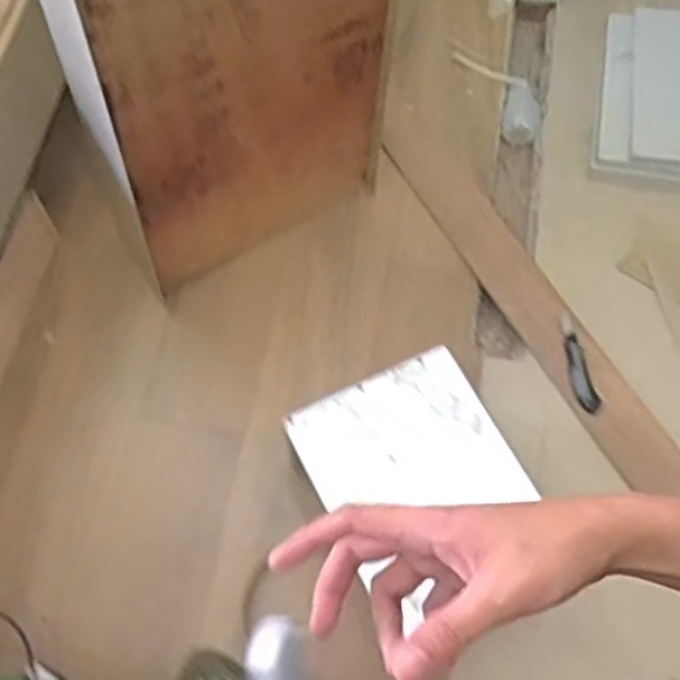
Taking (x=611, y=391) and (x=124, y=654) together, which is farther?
(x=611, y=391)

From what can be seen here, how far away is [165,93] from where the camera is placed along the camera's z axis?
1162mm

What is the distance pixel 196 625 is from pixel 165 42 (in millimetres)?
892

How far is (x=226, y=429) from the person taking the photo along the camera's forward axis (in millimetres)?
1412

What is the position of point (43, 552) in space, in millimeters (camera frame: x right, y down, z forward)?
(-506, 362, 1334)

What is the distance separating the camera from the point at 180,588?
4.329ft

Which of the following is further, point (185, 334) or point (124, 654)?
point (185, 334)

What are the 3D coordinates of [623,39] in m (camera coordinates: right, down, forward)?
(0.596, -0.635, 1.791)

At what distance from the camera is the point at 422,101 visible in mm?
1719

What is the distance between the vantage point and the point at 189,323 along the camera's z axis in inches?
58.71

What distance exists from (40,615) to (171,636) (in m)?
0.234

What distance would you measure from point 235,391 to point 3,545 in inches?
19.56

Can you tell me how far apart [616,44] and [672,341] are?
68.9 cm

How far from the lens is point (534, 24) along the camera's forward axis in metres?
1.879

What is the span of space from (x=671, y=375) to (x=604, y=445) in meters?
0.178

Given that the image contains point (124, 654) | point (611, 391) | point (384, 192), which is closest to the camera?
point (124, 654)

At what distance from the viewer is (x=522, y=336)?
58.68 inches

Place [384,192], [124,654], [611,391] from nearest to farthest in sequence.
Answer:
[124,654] → [611,391] → [384,192]

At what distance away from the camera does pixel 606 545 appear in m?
0.376

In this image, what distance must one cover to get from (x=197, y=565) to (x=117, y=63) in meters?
0.797

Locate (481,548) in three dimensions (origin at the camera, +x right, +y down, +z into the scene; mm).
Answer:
(64, 95, 372)

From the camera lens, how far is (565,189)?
164.2cm
